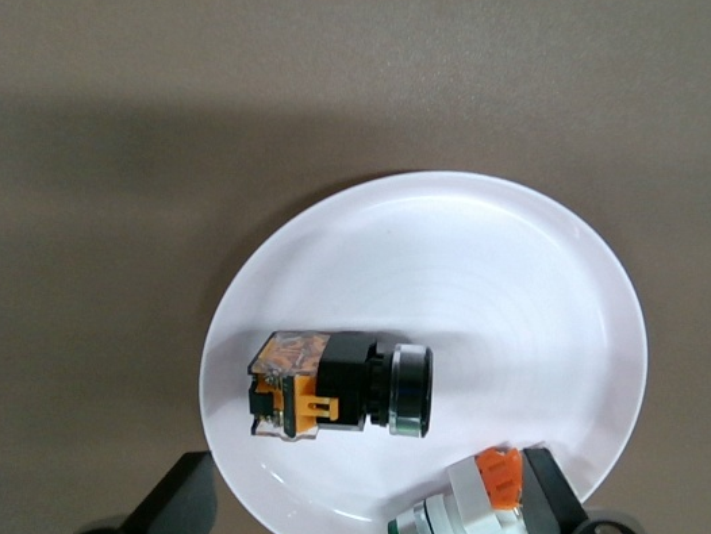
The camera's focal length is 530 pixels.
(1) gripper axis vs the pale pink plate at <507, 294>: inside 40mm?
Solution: No
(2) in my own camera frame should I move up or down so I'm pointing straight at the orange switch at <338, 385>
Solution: Up
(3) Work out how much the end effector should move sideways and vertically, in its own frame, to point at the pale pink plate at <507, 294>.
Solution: 56mm to the right; 42mm up
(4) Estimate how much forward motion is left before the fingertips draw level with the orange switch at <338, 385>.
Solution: 25mm
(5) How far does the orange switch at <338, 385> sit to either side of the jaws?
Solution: 12mm to the left
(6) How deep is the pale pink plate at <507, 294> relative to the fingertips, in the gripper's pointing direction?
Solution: 62mm
